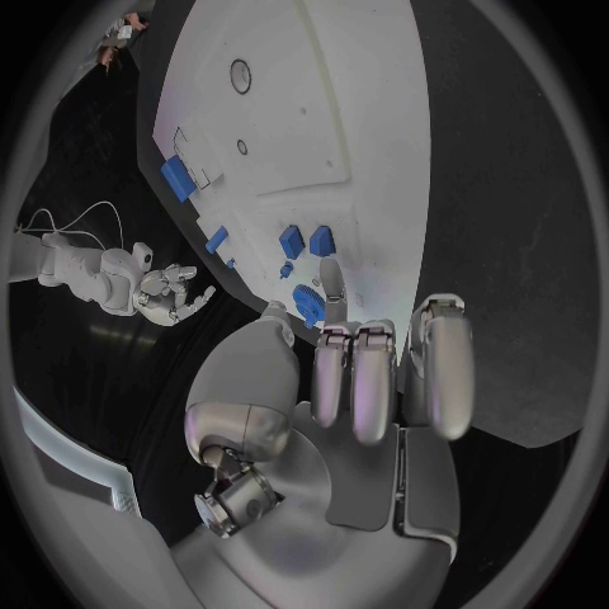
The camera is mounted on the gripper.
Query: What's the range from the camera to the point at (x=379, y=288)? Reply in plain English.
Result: The camera sees the point at (x=379, y=288) at a depth of 155 mm.
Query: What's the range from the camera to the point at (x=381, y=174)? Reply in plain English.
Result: The camera sees the point at (x=381, y=174) at a depth of 86 mm.
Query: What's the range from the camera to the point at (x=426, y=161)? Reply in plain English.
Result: The camera sees the point at (x=426, y=161) at a depth of 66 mm.
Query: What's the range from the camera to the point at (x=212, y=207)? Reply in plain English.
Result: The camera sees the point at (x=212, y=207) at a depth of 240 mm.
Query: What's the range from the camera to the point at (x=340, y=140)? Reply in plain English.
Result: The camera sees the point at (x=340, y=140) at a depth of 81 mm.
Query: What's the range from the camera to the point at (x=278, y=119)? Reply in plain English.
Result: The camera sees the point at (x=278, y=119) at a depth of 86 mm.
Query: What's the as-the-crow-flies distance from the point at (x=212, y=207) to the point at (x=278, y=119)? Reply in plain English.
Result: The estimated distance from the point at (x=278, y=119) to the point at (x=212, y=207) is 208 mm.
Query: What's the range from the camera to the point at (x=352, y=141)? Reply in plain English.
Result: Looking through the camera, the point at (x=352, y=141) is about 82 mm away.
